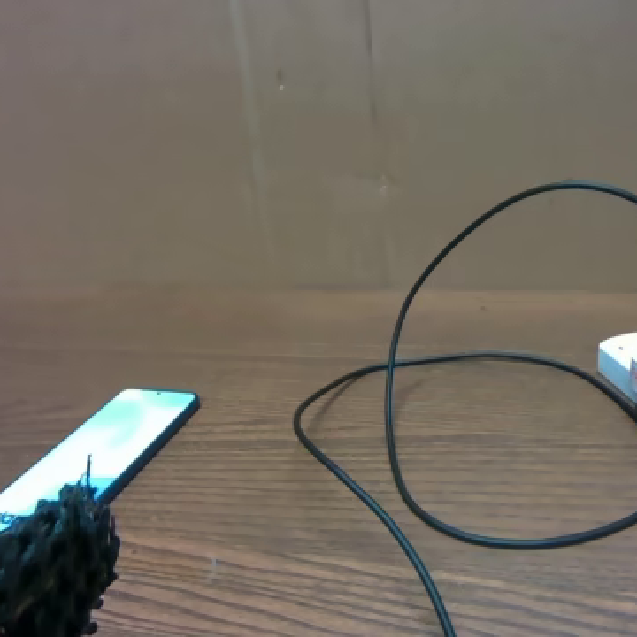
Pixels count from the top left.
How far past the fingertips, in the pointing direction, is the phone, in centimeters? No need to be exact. 27
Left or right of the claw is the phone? left
